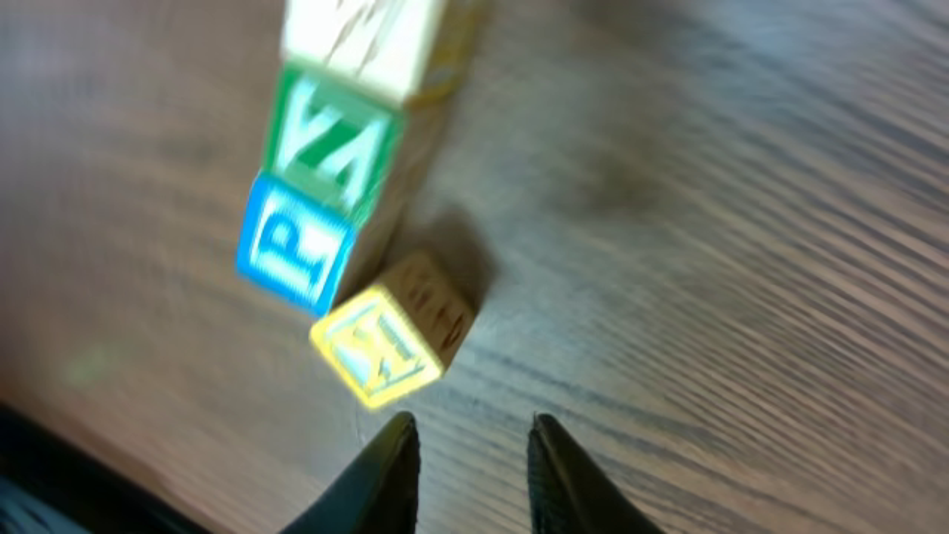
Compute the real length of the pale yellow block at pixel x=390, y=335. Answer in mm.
about 40 millimeters
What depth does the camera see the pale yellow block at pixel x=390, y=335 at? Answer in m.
about 0.12 meters
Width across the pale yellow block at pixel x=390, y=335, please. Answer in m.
about 0.03 meters
